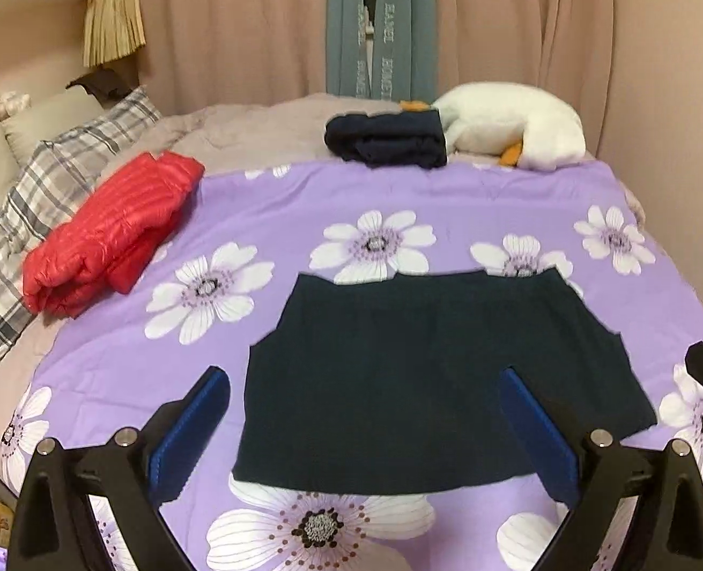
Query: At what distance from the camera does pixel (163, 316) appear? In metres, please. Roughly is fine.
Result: Roughly 0.53 m from the viewpoint.
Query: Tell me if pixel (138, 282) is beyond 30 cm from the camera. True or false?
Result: true
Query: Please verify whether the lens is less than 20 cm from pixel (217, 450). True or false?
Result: false
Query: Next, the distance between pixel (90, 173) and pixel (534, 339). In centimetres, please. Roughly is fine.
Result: Best guess: 120 cm.
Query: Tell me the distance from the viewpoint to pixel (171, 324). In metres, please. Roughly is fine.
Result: The camera is 0.52 m from pixel (171, 324).
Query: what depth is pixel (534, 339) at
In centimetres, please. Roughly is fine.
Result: The camera is 42 cm from pixel (534, 339).
